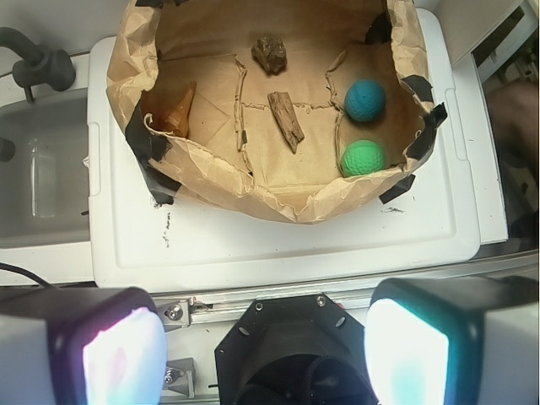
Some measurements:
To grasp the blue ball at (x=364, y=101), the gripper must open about 3.9 cm.
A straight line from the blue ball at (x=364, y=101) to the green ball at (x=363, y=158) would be 6.3 cm long.
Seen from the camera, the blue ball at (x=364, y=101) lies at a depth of 27.1 cm.
